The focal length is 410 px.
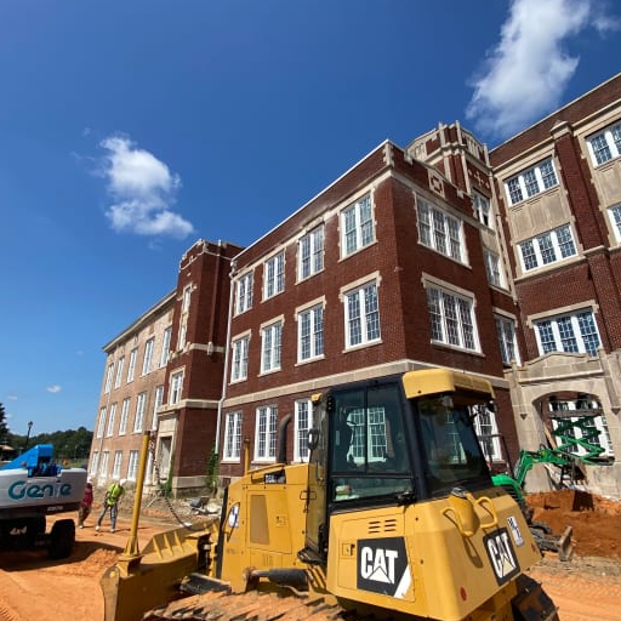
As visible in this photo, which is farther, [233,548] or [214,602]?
[233,548]

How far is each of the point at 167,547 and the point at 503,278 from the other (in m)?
19.8

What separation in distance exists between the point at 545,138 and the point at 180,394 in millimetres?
24771

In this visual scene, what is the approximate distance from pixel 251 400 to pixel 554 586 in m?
14.9

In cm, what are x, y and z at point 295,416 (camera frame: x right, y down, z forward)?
(-65, 458, 1793)

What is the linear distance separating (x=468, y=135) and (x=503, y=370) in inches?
549

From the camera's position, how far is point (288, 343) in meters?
19.1

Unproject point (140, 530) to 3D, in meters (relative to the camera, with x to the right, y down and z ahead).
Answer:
(-5.78, 7.46, 14.32)

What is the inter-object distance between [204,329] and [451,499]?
22.7 meters

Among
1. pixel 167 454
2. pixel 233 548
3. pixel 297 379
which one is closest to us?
pixel 233 548

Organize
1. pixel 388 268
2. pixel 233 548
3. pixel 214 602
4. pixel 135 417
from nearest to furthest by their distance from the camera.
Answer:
pixel 214 602, pixel 233 548, pixel 388 268, pixel 135 417

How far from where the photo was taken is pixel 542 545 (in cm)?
935

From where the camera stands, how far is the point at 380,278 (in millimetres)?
15151

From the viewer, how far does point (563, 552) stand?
28.8 ft

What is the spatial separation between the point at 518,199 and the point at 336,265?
39.9ft

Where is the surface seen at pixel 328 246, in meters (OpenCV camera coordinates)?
(0.80, -2.88, 18.33)

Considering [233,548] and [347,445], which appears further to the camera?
[233,548]

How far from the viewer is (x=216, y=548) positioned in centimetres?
557

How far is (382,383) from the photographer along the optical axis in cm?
390

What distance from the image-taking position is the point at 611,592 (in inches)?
273

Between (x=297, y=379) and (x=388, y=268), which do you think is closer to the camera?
(x=388, y=268)

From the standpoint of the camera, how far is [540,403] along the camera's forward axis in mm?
16400

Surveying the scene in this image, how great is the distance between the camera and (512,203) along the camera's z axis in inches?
880
